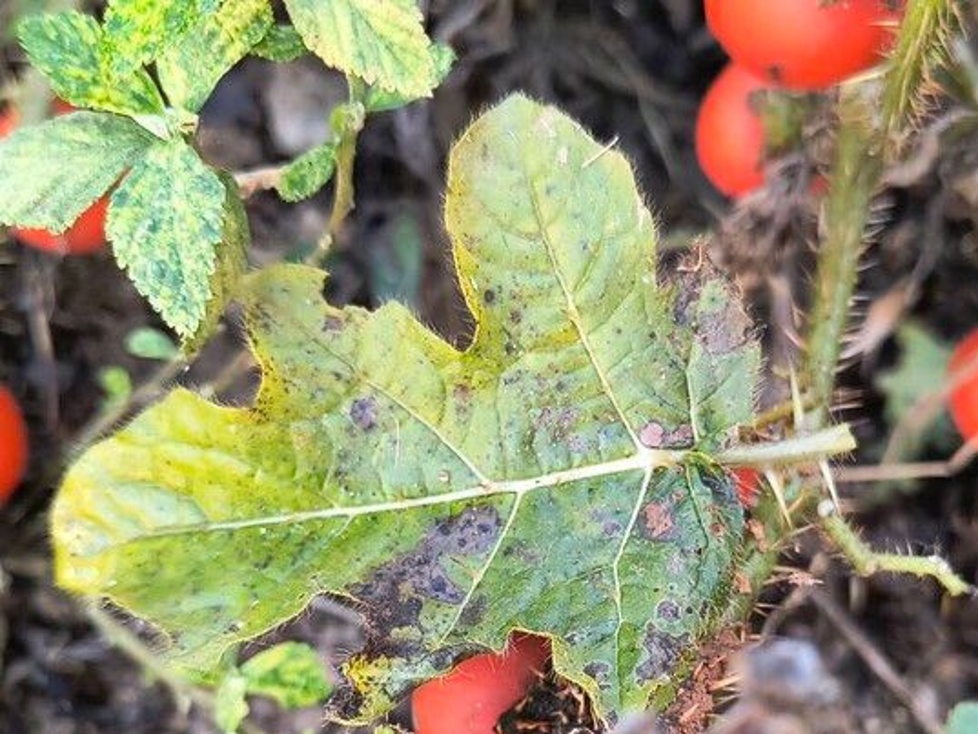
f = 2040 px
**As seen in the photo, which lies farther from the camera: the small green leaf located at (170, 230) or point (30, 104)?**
Point (30, 104)

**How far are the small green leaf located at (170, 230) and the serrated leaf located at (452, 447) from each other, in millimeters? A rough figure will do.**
38 millimetres

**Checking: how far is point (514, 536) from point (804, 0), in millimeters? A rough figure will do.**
73 millimetres

